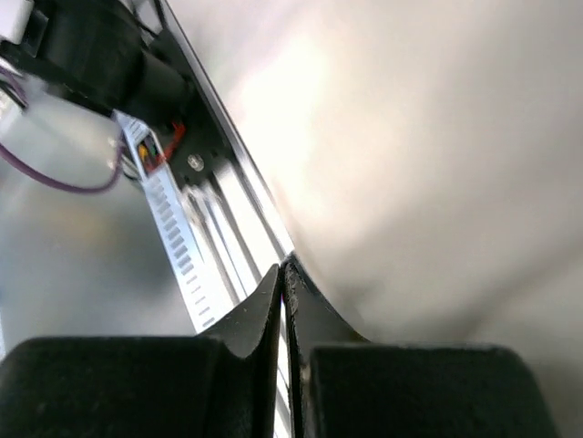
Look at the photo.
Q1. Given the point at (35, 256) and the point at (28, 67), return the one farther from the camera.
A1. The point at (35, 256)

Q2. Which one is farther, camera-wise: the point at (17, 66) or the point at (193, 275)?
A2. The point at (193, 275)

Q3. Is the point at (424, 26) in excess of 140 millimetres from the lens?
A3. Yes

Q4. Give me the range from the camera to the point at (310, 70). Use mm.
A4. About 309 millimetres

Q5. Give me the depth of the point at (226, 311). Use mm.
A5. About 318 millimetres

